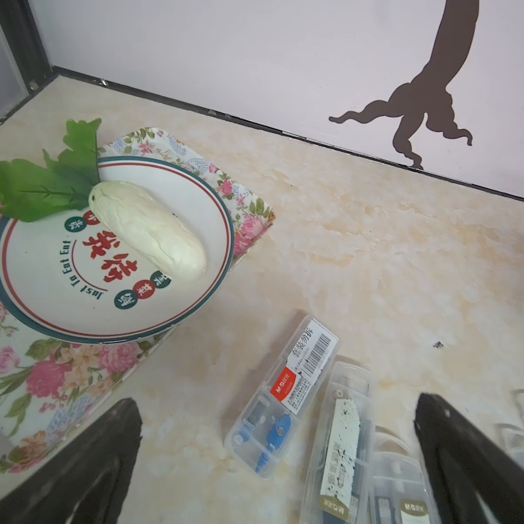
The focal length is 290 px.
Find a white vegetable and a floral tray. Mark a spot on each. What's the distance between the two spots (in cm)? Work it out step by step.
White vegetable: at (124, 206), depth ≈ 25.3 cm
Floral tray: at (14, 384), depth ≈ 20.9 cm
Gap across the image ≈ 13.8 cm
Depth gap = 25.3 - 20.9 = 4.4 cm
Distance = sqrt(gap across the image^2 + depth gap^2) = sqrt(13.8^2 + 4.4^2) = 14.5 cm
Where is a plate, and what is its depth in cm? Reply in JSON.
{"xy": [75, 282], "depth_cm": 25.1}
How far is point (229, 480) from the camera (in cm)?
21.0
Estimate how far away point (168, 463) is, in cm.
20.8
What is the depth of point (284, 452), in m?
0.228
